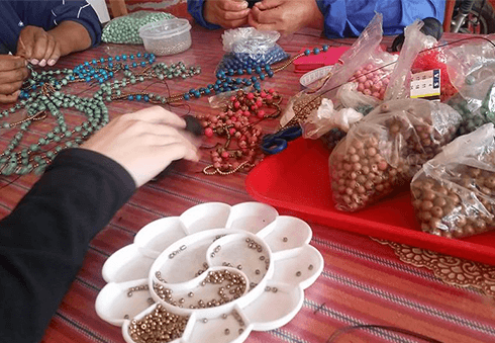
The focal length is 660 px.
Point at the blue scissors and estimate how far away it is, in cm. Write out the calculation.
Pixel: (280, 140)
Opposite edges: (262, 150), (301, 129)
Size in pixels = √((301 − 262)² + (150 − 129)²) = 44 px
True size ≈ 7.1 cm
Depth = focal length × true size / size in pixels = 660 × 7.1 / 44 = 106.5 cm
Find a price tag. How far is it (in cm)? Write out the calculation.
Pixel: (426, 85)
Opposite edges: (411, 97), (439, 73)
Size in pixels = √((439 − 411)² + (97 − 73)²) = 37 px
True size ≈ 5.7 cm
Depth = focal length × true size / size in pixels = 660 × 5.7 / 37 = 101.7 cm
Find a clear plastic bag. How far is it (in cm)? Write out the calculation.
Pixel: (388, 150)
Opposite edges: (332, 193), (448, 105)
Size in pixels = √((448 − 332)² + (193 − 105)²) = 146 px
True size ≈ 20.4 cm
Depth = focal length × true size / size in pixels = 660 × 20.4 / 146 = 92.2 cm
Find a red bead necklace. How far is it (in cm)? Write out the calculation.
Pixel: (239, 131)
Opposite edges: (212, 174), (264, 90)
Size in pixels = √((264 − 212)² + (174 − 90)²) = 99 px
True size ≈ 16.7 cm
Depth = focal length × true size / size in pixels = 660 × 16.7 / 99 = 111.3 cm
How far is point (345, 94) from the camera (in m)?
1.030
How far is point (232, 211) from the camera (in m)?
0.916
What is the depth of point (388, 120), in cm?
94.6
